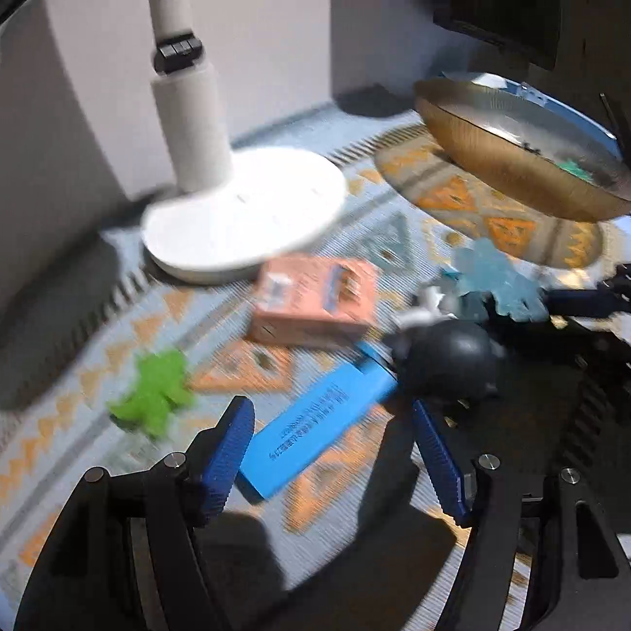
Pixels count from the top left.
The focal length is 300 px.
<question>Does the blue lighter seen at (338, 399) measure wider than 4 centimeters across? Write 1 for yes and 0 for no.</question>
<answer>0</answer>
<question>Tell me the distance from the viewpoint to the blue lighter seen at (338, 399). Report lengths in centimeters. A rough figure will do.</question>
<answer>Depth: 12 centimeters.</answer>
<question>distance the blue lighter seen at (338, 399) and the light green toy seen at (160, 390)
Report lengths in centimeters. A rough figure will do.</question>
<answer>Around 8 centimeters, point to point.</answer>
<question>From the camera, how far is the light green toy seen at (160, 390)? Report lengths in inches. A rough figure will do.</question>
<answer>The depth is 5 inches.</answer>
